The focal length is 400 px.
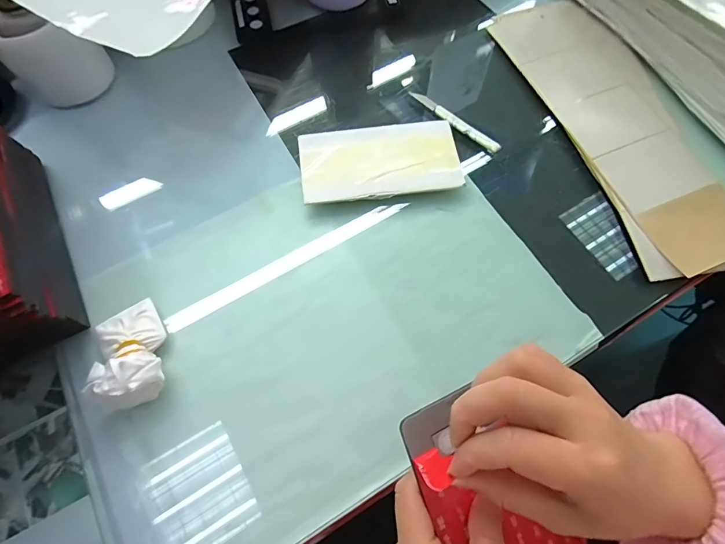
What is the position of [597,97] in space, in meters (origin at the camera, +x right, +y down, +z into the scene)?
(0.261, -0.194, 0.446)

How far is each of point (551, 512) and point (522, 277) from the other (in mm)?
198

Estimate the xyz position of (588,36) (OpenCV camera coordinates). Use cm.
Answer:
(25.2, -26.4, 44.9)

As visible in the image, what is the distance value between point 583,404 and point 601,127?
37.8 centimetres

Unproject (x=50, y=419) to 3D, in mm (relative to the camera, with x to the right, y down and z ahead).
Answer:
(-241, 114, 310)

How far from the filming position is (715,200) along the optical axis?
354 mm

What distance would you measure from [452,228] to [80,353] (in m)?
0.33

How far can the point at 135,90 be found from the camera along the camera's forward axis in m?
0.47

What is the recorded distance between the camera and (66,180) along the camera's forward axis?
420 millimetres

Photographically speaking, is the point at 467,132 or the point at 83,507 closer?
the point at 83,507

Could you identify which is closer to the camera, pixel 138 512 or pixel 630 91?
pixel 138 512

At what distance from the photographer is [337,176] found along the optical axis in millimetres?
377

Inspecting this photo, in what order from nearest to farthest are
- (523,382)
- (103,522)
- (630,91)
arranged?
(523,382) → (103,522) → (630,91)

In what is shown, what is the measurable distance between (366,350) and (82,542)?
23.8 cm

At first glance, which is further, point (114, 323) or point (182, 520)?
point (114, 323)

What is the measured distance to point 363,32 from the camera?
0.53m

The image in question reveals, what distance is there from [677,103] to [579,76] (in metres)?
0.10

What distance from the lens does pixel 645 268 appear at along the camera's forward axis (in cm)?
34.3

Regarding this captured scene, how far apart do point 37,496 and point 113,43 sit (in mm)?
346

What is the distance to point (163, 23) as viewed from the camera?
33.5 centimetres

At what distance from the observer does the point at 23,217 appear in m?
0.32

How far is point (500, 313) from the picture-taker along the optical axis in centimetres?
34.2

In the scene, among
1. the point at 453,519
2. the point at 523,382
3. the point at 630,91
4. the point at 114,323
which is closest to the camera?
the point at 523,382
